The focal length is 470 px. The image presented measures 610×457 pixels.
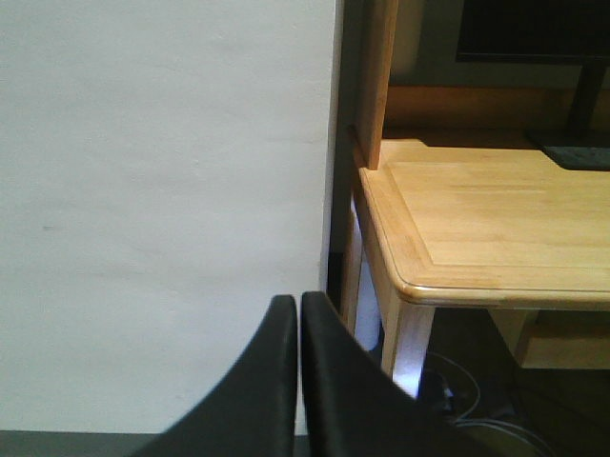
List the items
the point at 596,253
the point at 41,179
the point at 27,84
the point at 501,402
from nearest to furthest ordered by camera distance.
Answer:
the point at 596,253 < the point at 27,84 < the point at 41,179 < the point at 501,402

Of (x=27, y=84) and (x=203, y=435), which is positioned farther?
(x=27, y=84)

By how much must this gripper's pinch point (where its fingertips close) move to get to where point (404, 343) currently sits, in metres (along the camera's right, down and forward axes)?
(0.122, 0.119, 0.407)

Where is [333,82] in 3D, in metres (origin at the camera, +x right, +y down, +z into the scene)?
(0.055, -0.179, 0.666)

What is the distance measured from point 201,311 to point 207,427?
0.79 meters

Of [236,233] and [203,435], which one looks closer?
[203,435]

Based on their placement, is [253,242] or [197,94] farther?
[253,242]

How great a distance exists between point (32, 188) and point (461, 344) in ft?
3.58

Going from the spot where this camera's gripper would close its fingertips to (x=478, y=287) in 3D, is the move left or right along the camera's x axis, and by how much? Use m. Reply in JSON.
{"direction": "right", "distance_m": 0.184}

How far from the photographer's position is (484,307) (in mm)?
482

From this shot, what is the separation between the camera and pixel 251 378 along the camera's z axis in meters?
0.08

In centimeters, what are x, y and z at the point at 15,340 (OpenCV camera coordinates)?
(-48.4, 22.8, 83.0)

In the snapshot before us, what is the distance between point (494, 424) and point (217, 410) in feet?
4.43

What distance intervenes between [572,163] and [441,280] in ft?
1.39

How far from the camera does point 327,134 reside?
70.3cm

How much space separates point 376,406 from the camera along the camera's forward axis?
7.0 centimetres

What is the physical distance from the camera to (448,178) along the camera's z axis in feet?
2.32

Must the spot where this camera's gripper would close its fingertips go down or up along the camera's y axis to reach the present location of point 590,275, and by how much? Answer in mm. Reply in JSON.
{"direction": "down", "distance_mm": 39}

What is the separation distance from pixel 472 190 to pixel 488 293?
9.32 inches

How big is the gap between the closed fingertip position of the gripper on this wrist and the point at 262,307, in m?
0.71

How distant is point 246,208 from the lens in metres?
0.70

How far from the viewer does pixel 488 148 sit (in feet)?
2.71

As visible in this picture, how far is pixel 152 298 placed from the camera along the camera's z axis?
0.80 metres

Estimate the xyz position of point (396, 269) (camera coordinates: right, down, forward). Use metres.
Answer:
(0.108, 0.064, 0.502)

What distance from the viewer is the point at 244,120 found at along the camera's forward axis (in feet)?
2.28

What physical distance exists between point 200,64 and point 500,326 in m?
0.52

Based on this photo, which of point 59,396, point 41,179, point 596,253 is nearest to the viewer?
point 596,253
